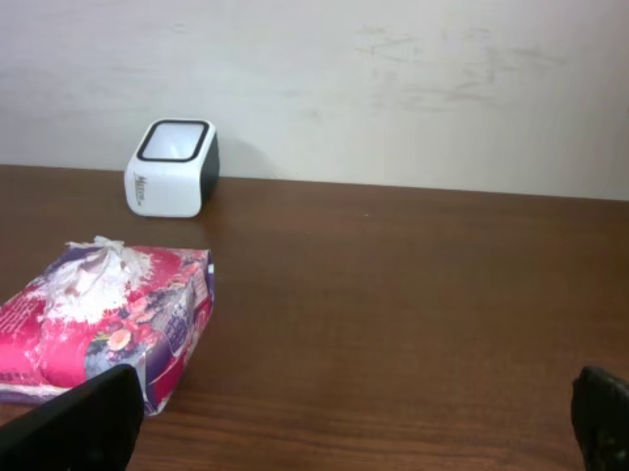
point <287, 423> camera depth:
28.1 cm.
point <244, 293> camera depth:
40.3 cm.
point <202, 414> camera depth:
29.0 cm.
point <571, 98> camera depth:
51.7 cm.
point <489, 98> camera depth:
53.5 cm.
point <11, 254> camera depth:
46.8 cm.
